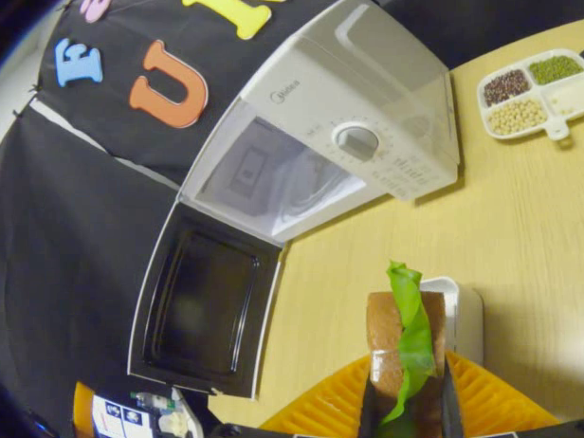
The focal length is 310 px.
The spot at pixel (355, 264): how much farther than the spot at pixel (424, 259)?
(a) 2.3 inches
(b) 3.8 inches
b
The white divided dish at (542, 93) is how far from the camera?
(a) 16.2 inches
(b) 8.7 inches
b
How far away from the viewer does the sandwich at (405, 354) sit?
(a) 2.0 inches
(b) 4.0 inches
b
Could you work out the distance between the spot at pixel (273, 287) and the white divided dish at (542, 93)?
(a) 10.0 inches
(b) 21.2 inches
b
